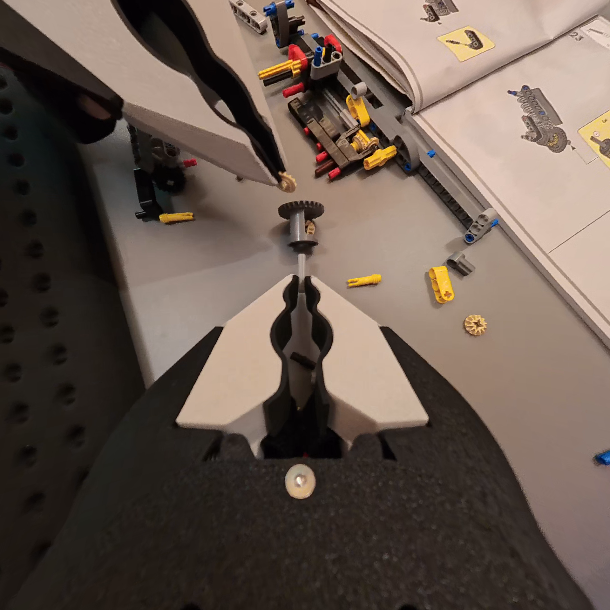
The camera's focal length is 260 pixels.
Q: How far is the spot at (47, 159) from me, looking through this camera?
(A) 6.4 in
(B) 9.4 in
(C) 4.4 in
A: (A)
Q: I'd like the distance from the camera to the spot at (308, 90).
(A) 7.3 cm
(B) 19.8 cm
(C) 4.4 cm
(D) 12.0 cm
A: (B)
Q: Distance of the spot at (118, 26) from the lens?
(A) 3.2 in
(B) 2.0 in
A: (A)
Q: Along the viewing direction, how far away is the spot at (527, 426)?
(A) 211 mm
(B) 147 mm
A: (B)
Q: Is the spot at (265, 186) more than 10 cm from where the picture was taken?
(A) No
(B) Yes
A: (B)
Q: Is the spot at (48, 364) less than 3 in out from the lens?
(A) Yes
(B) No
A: (B)
